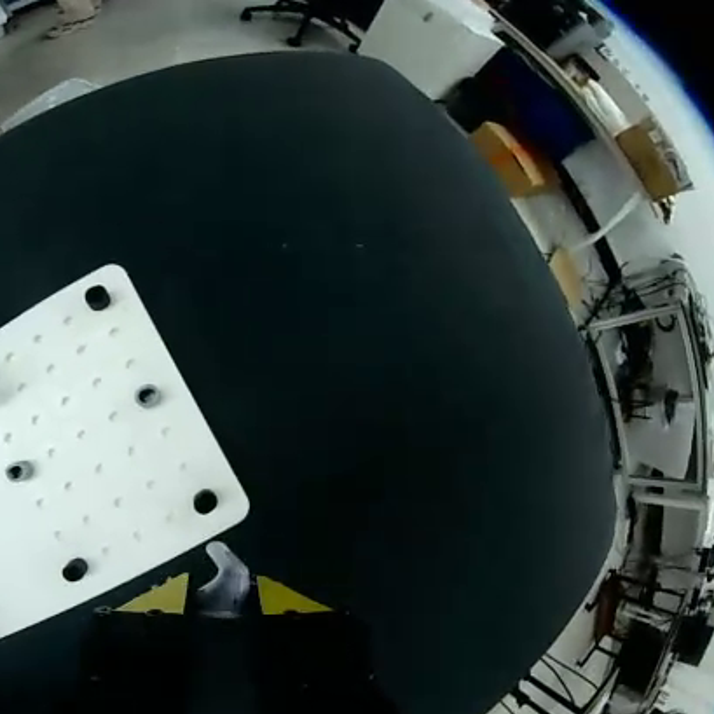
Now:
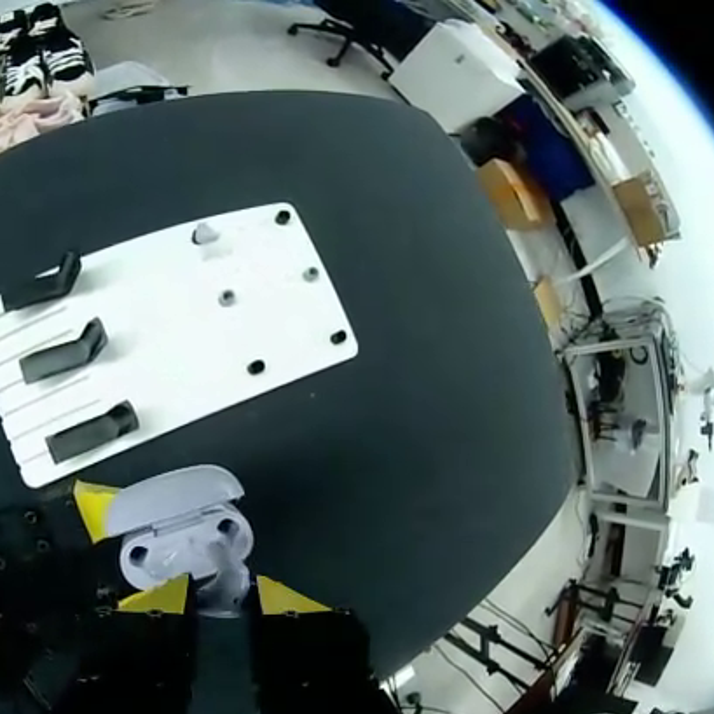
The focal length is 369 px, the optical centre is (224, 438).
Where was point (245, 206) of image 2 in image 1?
[51, 291]
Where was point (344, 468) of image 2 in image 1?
[245, 666]
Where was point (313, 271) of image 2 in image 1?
[149, 391]
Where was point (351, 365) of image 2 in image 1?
[239, 534]
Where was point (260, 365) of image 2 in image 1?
[80, 567]
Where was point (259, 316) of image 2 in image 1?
[70, 490]
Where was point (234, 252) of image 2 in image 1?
[28, 384]
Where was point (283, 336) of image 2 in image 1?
[112, 513]
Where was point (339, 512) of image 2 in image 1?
[244, 708]
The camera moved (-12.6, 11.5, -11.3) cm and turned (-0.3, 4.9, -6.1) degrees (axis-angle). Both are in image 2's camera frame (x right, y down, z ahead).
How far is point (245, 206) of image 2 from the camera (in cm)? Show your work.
In image 1: (51, 291)
Lens distortion: too large to triangulate
Depth by eye ≈ 29.0 cm
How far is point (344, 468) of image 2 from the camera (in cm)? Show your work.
In image 1: (245, 666)
Lens distortion: too large to triangulate
Depth by eye ≈ 31.4 cm
